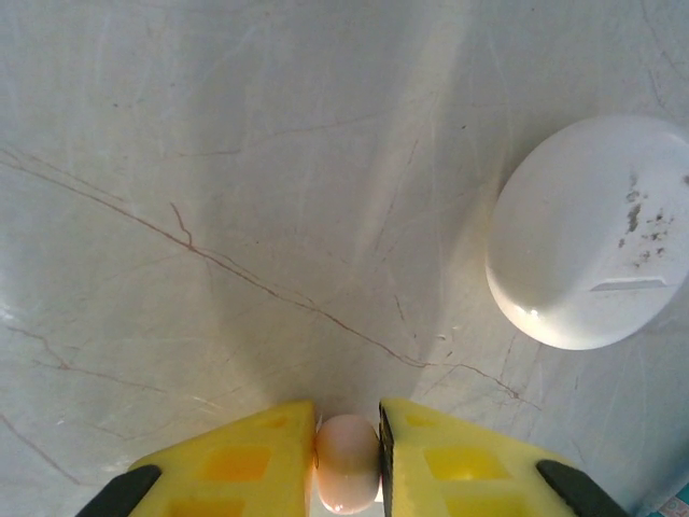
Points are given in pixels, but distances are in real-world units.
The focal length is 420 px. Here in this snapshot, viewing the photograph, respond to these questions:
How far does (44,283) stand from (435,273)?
0.234ft

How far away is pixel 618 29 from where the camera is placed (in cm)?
8.5

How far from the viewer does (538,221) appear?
7.6 centimetres

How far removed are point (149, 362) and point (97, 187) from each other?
0.032 metres

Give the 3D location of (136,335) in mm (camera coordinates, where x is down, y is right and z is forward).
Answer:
(13, -35, 73)

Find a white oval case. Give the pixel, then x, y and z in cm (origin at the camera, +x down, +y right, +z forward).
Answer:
[592,232], at (-0.5, 4.5, 7.5)

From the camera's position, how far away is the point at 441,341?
99mm

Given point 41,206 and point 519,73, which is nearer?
point 41,206

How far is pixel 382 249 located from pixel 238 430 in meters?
0.043

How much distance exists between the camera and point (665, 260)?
84 millimetres

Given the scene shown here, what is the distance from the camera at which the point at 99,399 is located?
0.074m

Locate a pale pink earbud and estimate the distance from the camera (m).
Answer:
(346, 465), 0.086 m

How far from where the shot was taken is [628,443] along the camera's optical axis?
152mm

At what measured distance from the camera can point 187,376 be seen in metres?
0.079

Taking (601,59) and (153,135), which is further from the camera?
(601,59)

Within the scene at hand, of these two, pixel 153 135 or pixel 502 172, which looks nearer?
pixel 153 135

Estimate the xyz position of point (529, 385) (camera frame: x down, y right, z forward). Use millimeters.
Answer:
(35, 53, 118)

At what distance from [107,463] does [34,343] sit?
0.094 ft

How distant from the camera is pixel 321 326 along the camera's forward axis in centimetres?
8.6
